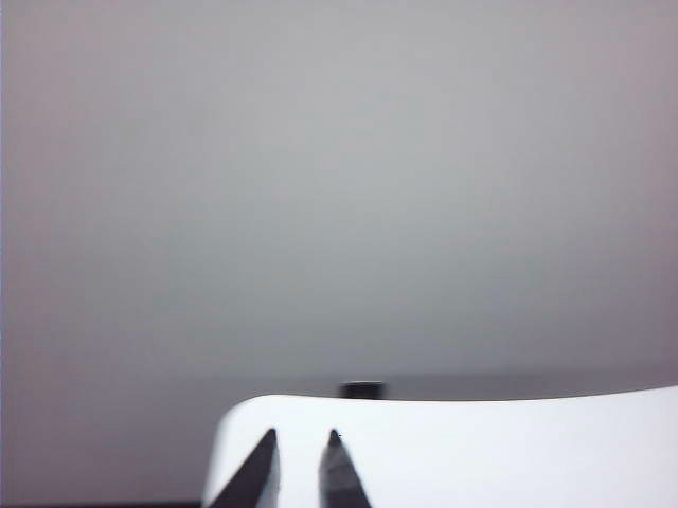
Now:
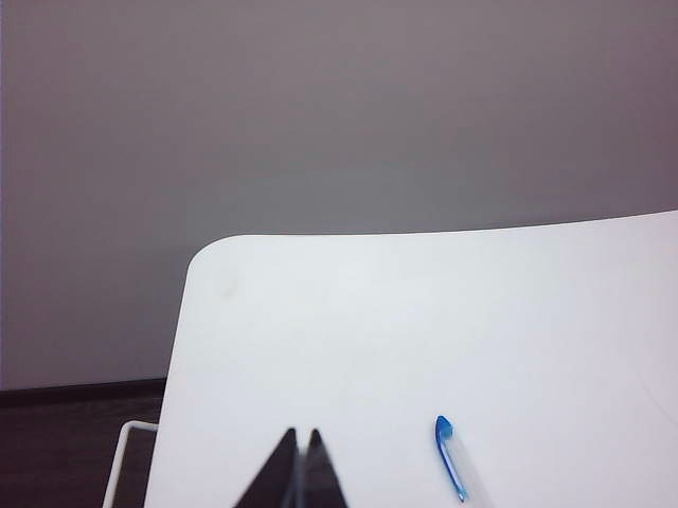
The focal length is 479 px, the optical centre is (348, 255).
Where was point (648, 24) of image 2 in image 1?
[617, 221]
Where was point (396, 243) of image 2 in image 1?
[401, 417]
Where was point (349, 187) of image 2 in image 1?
[359, 337]
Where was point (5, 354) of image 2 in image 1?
[21, 472]
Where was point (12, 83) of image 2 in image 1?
[84, 242]
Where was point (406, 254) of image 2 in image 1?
[408, 429]
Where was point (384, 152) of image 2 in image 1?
[391, 310]
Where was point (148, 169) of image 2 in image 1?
[185, 315]
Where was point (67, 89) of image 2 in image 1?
[129, 250]
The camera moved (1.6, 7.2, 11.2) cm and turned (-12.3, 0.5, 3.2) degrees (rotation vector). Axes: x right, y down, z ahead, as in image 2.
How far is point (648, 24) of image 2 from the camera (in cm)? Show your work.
Same point in image 1: (617, 221)
Lens distortion: small
Without the rotation = (617, 221) rotated by (12.3, -0.5, -3.2) degrees = (618, 99)
Disparity in y = 99 − 24 = 75 px
Pixels from centre = 99 − 255 = -156 px
Depth = (focal length × move down − pixels from centre × move ahead) / disparity = (479 × 7.2 − (-156) × 11.2) / 75 = (3448.8 − (-1747.2)) / 75 = 5196 / 75 = 69.3 cm
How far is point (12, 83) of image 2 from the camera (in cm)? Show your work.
Same point in image 1: (84, 242)
Lens distortion: small
Without the rotation = (84, 242) rotated by (12.3, -0.5, -3.2) degrees = (68, 152)
Disparity in y = 152 − 83 = 69 px
Pixels from centre = 152 − 255 = -103 px
Depth = (focal length × move down − pixels from centre × move ahead) / disparity = (479 × 7.2 − (-103) × 11.2) / 69 = (3448.8 − (-1153.6)) / 69 = 4602.4 / 69 = 66.7 cm
